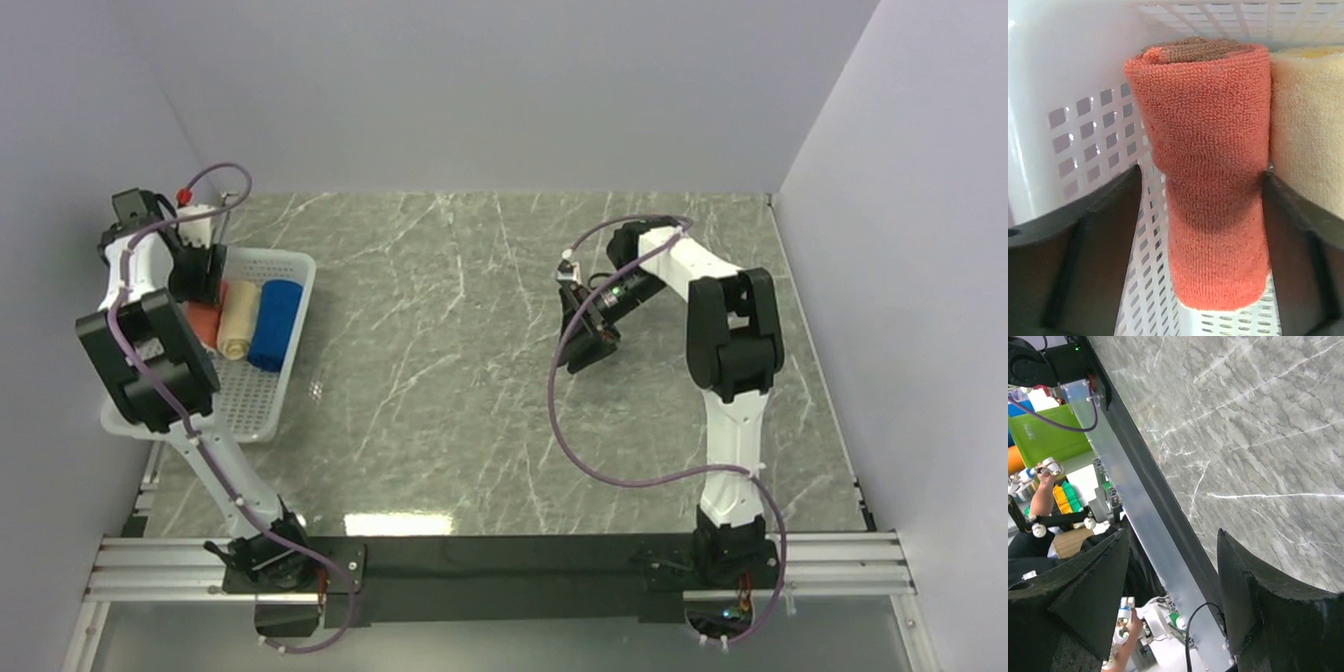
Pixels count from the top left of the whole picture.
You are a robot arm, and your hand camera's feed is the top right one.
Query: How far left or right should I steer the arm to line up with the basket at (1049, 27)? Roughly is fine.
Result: 5 centimetres left.
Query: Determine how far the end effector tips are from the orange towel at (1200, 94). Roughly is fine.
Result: 4 centimetres.
